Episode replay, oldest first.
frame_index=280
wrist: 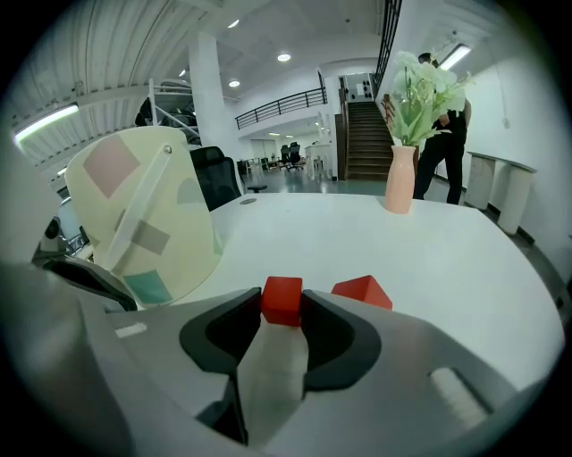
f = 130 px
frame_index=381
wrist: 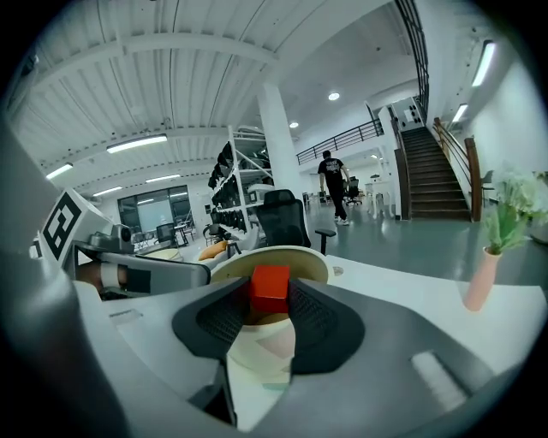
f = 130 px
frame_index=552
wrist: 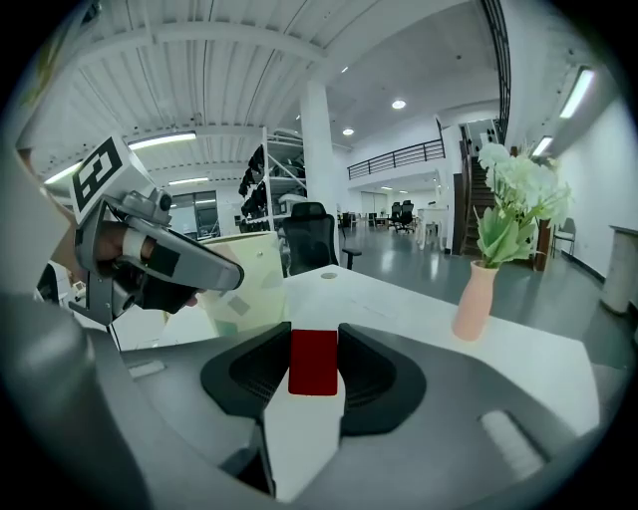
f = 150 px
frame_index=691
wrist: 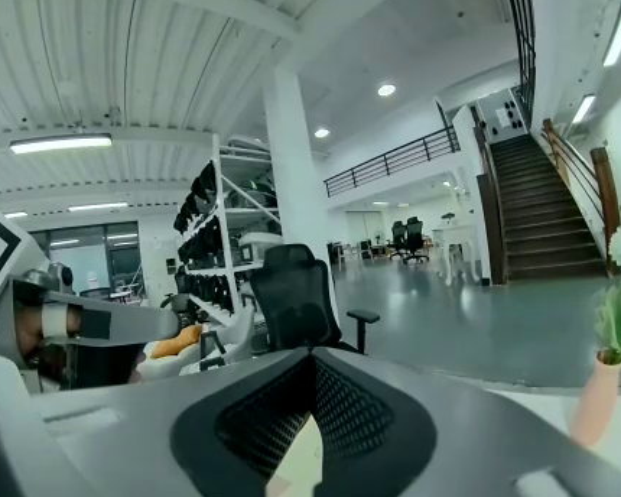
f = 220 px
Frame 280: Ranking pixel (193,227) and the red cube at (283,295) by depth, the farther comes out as pixel (193,227).
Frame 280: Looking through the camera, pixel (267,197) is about 440 millimeters away.
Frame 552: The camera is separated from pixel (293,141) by 1555 millimeters.
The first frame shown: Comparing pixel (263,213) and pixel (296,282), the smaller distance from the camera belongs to pixel (296,282).
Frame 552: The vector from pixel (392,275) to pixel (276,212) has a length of 1614 millimeters.
